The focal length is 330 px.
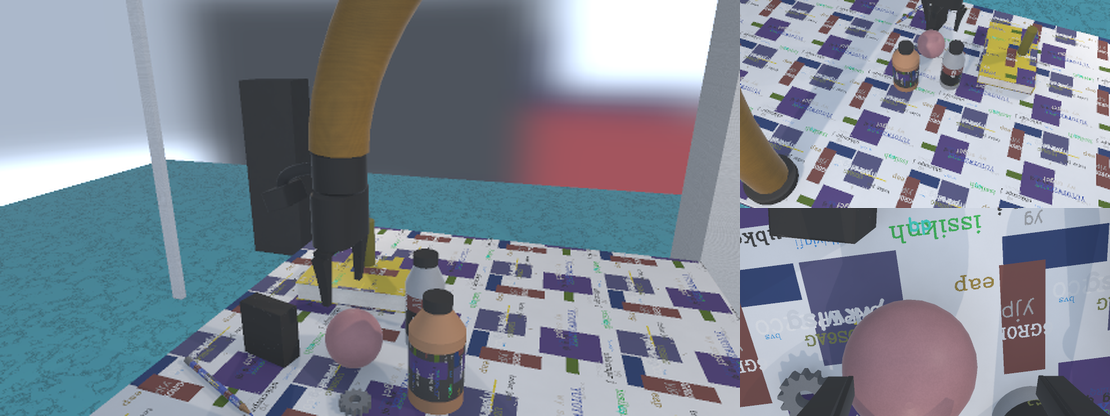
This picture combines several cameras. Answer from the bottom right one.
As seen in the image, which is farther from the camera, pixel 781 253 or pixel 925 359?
pixel 781 253

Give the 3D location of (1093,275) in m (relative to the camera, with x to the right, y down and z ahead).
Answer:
(0.097, -0.021, 0.189)

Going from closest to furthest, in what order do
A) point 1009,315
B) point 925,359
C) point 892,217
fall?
point 925,359, point 892,217, point 1009,315

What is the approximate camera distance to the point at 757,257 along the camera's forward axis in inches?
7.03

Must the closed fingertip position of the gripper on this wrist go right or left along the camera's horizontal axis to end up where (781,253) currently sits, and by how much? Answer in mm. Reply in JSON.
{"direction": "left", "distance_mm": 85}

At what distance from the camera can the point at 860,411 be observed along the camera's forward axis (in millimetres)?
146

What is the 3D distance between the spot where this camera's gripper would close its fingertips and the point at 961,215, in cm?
9.9

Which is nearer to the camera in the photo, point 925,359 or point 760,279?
point 925,359

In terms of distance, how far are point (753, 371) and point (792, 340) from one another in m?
0.033

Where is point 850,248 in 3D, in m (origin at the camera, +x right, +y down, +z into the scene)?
(-0.041, -0.034, 0.179)

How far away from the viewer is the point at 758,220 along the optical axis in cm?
17.2

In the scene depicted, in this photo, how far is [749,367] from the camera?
200mm

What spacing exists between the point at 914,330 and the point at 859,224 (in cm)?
4.9

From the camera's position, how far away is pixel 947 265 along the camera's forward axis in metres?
0.184

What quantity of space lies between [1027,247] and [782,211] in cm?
12.8

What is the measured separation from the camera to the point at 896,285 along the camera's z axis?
0.612 feet

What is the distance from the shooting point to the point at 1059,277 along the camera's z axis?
0.188 metres

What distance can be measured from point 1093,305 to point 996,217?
80mm

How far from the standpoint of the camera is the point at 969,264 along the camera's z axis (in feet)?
0.604

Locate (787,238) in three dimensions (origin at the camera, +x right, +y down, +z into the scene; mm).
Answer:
(-74, -40, 176)

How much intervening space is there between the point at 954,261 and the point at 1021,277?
0.132 ft

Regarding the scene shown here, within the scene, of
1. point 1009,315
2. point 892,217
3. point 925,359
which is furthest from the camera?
point 1009,315

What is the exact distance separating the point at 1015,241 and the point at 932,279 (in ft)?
0.164

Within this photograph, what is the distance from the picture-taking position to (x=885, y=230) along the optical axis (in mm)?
176

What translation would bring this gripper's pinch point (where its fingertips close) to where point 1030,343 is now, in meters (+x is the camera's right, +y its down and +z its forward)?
(0.057, -0.006, 0.088)
